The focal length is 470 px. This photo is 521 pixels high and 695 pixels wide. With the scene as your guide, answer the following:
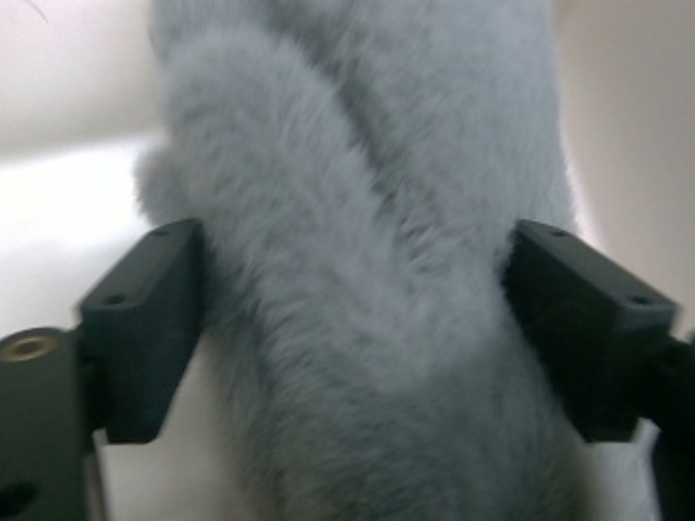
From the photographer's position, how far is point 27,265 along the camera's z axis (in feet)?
0.420

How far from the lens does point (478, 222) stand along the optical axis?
0.298ft

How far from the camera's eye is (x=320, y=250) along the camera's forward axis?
84 mm

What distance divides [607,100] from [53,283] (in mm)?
218

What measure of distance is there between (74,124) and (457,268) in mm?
121

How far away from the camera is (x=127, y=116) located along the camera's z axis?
143mm

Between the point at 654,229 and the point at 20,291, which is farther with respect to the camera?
the point at 654,229

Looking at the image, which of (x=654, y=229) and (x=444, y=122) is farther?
(x=654, y=229)

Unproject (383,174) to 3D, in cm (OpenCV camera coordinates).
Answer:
(0.7, -1.6, 8.8)

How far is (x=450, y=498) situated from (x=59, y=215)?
12.6cm

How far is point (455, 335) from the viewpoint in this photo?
0.086m

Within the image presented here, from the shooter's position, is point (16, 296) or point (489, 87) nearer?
point (489, 87)

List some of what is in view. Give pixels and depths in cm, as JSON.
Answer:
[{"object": "cloth", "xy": [363, 218], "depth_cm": 8.6}]

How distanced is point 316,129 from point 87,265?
0.087 m

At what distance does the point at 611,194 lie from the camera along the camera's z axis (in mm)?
192

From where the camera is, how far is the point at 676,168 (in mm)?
204

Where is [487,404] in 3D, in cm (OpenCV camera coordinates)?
(2.4, 2.5, 8.4)

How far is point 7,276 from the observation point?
0.126m
